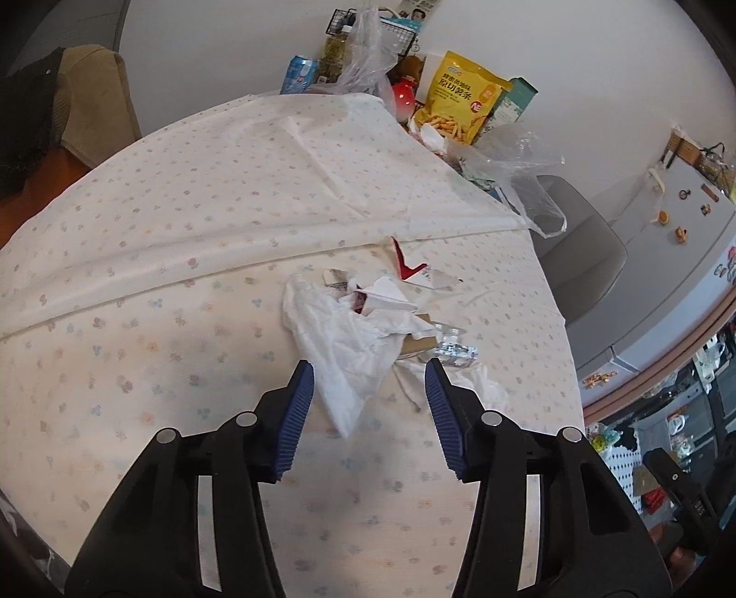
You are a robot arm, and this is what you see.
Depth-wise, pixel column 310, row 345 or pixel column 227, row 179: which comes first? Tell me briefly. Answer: pixel column 310, row 345
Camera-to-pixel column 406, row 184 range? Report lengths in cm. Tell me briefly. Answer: I'd say 41.7 centimeters.
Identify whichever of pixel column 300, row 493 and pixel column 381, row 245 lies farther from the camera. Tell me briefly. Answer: pixel column 381, row 245
